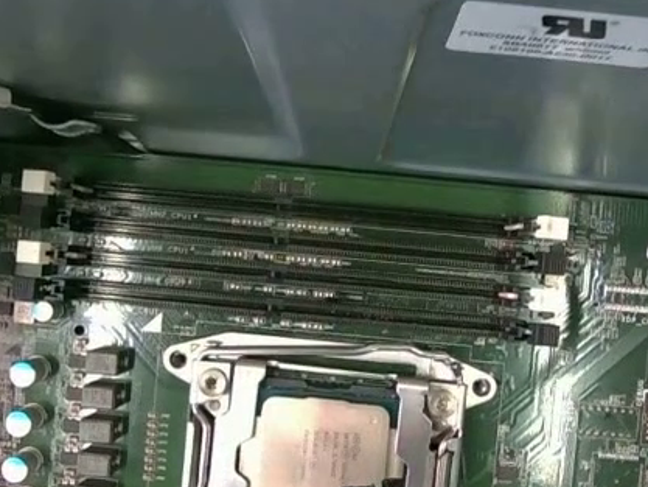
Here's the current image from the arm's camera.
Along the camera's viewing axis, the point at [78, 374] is 191 millimetres out.
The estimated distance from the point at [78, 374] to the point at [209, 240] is 58 millimetres.
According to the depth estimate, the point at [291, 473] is 181 millimetres from the camera.
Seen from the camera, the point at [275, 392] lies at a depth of 184 millimetres.
